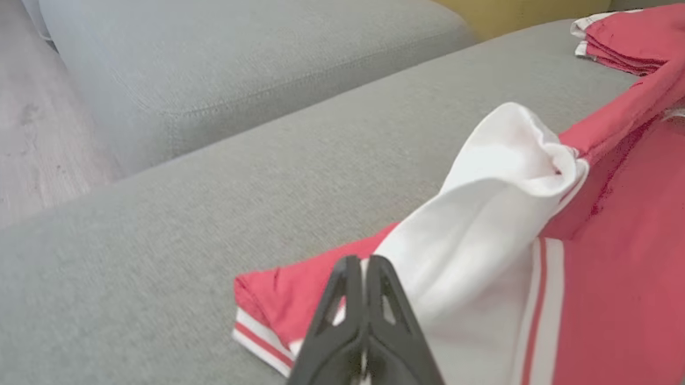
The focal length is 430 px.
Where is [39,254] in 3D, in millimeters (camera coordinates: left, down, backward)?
(194, 40, -275)

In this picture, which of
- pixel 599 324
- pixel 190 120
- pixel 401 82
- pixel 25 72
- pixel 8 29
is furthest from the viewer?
pixel 8 29

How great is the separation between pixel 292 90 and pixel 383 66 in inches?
5.61

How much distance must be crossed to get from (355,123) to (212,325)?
221 mm

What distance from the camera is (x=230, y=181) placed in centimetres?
32.3

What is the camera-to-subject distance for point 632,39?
436 mm

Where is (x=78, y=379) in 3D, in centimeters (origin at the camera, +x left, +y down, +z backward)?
(12.7, 9.0, -20.1)

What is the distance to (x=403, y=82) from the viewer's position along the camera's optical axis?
444 millimetres

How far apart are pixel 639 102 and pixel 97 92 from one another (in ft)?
2.405

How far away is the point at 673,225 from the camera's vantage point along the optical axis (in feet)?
0.842

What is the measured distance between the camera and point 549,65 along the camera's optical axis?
1.487 ft

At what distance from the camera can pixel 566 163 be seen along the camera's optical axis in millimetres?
174

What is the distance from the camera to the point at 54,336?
22.2cm

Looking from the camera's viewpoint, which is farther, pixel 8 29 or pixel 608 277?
pixel 8 29

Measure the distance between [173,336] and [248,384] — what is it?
0.051 m

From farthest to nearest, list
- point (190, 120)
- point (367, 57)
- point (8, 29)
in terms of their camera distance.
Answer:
point (8, 29) > point (367, 57) > point (190, 120)

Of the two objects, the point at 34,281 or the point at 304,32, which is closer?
the point at 34,281

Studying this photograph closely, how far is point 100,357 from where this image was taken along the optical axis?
209mm

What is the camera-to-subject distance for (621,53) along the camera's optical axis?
0.434 meters

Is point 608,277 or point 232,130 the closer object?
point 608,277

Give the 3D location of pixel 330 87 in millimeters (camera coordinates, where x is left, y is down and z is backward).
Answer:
(15, -138, -585)

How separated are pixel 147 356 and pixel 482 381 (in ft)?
0.523

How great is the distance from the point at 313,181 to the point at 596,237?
0.188m
